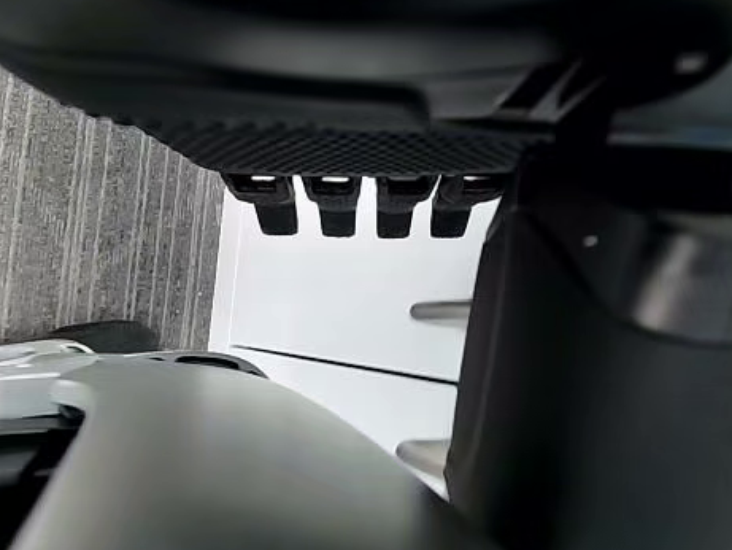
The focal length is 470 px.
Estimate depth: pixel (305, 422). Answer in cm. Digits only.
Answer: 6.7
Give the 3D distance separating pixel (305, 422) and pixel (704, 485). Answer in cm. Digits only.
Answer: 4.7
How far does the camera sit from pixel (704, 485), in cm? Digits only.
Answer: 4.2
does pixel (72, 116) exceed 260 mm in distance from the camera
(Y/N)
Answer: Y.
